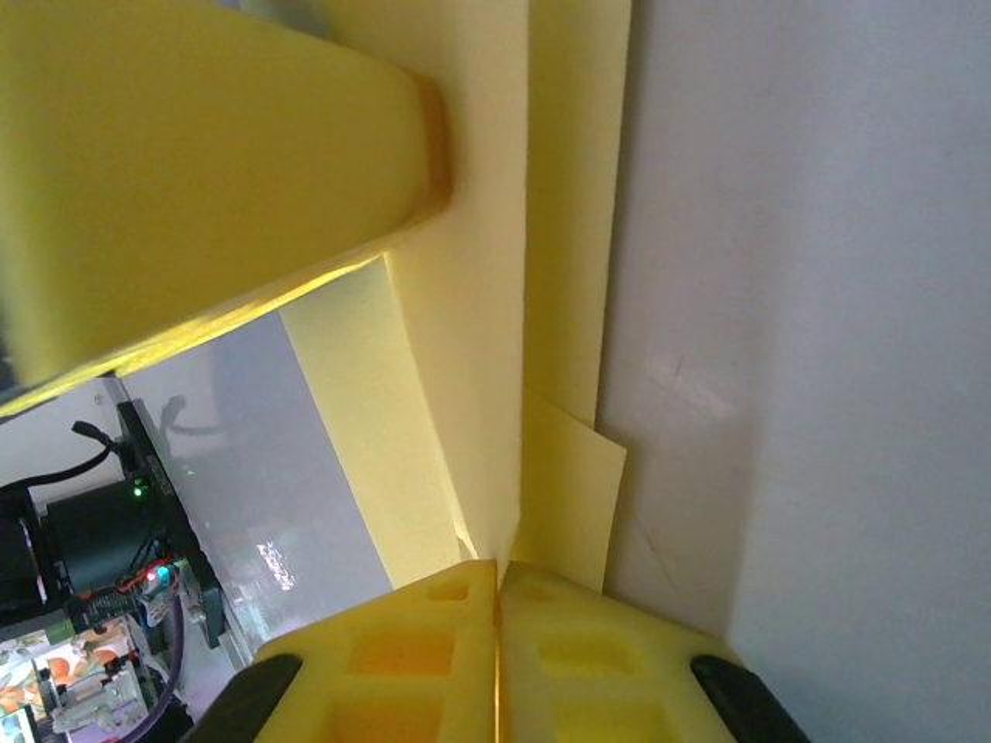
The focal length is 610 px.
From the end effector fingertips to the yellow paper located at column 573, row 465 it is 28 millimetres.
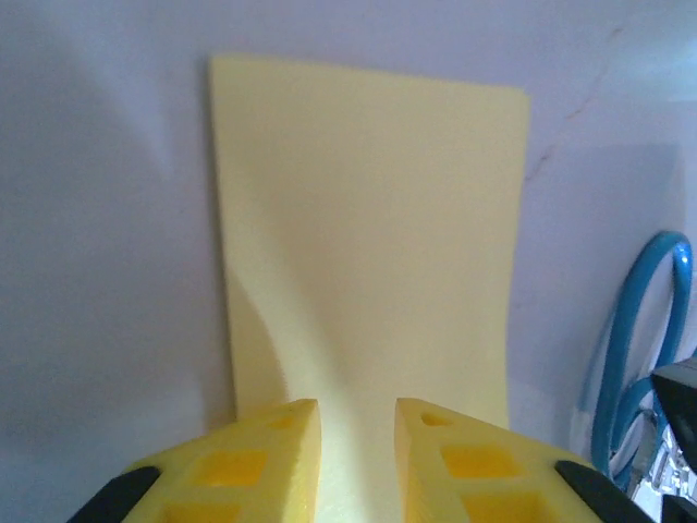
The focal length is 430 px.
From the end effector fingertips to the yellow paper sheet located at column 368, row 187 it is 51 millimetres.
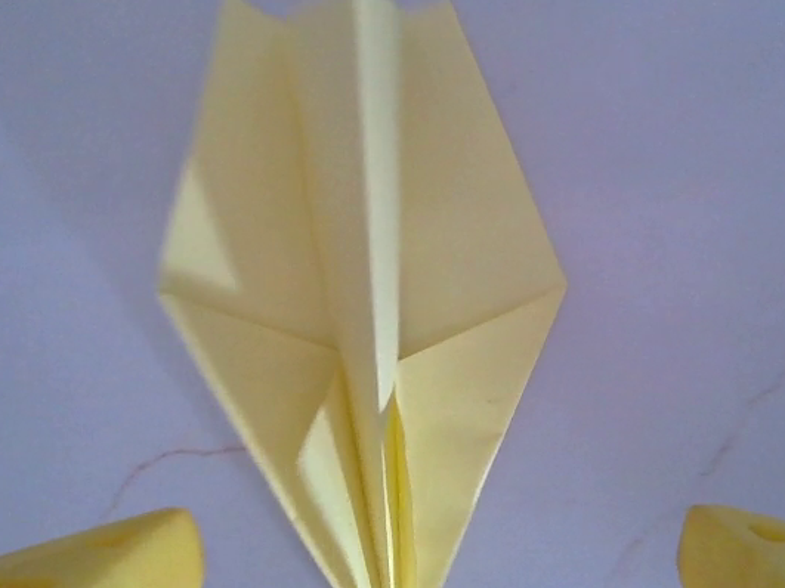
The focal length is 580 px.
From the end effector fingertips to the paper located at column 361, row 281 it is 91 millimetres.
